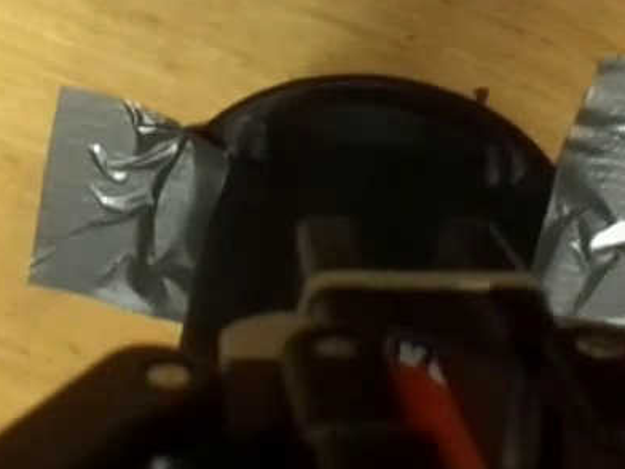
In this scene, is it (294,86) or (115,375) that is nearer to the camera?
(115,375)

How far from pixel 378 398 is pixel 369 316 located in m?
0.022

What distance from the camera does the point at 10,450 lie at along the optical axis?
107 mm

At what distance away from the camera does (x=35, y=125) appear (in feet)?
0.929

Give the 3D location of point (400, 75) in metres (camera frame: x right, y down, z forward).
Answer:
(0.020, -0.036, 0.266)

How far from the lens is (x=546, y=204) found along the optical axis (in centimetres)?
28.2

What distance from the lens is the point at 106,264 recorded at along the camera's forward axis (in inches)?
12.28

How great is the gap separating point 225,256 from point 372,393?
0.158 meters

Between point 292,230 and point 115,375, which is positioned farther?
point 292,230

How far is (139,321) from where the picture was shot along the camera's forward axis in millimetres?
326

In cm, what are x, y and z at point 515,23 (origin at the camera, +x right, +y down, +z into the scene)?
(4.3, -4.6, 25.4)

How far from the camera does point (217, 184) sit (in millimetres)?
286

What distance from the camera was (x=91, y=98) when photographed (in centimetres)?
27.7

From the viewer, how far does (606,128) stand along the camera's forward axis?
0.270m

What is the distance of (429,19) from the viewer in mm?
255

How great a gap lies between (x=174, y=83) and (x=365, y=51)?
4.6cm

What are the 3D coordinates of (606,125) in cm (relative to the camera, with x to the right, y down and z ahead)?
(6.5, -2.5, 27.0)

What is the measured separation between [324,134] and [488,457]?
13.1 centimetres

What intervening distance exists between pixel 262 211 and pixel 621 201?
0.277 feet
